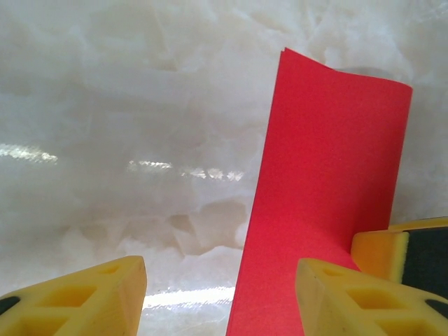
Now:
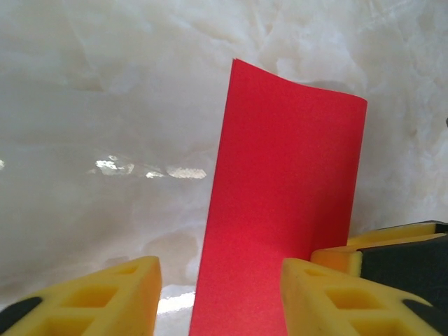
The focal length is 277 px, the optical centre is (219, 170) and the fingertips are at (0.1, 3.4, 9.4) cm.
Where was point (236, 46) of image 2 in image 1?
[288, 36]
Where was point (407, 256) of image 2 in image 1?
out of view
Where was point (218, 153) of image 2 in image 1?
[266, 137]
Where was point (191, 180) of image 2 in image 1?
[244, 154]
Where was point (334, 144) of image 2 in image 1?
[377, 131]
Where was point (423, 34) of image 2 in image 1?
out of view
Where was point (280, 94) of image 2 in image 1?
[326, 82]
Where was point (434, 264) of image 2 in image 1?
out of view
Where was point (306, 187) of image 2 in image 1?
[347, 171]
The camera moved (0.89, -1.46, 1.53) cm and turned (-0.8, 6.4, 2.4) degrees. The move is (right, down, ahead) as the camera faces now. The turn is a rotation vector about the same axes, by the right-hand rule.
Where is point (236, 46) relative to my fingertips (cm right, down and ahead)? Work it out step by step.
Match in image 1: (288, 36)
Lens distortion: small
Without the rotation = (288, 36) rotated by (0.8, -6.4, -2.4) degrees = (251, 32)
Shift in x = 251 − 236 = 15 px
Pixels from centre = 251 − 219 = 32 px
Depth = (focal length × move right − pixels from centre × move ahead) / shift = (277 × 0.89 − 32 × 1.53) / 15 = (246.53 − 48.96) / 15 = 197.57 / 15 = 13.2 cm
Right of the camera = (x − centre x) × depth / focal length = (236 − 219) × 13.2 / 277 = 0.8 cm
Down from the camera = (y − centre y) × depth / focal length = (46 − 170) × 13.2 / 277 = -5.9 cm
From the fingertips = (right, down, depth) − fingertips = (0.8, -5.9, 13.2) − (0.1, 3.4, 9.4) = (0.7, -9.3, 3.8) cm
Between the fingers? no
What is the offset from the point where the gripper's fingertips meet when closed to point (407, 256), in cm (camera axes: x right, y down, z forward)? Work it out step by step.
Match in image 1: out of view, so can't triangulate
Estimated depth ≈ 9.6 cm
Right of the camera = (x − centre x) × depth / focal length = (407 − 219) × 9.6 / 277 = 6.5 cm
Down from the camera = (y − centre y) × depth / focal length = (256 − 170) × 9.6 / 277 = 3.0 cm
From the fingertips = (right, down, depth) − fingertips = (6.5, 3.0, 9.6) − (0.1, 3.4, 9.4) = (6.4, -0.4, 0.2) cm
Between the fingers? no
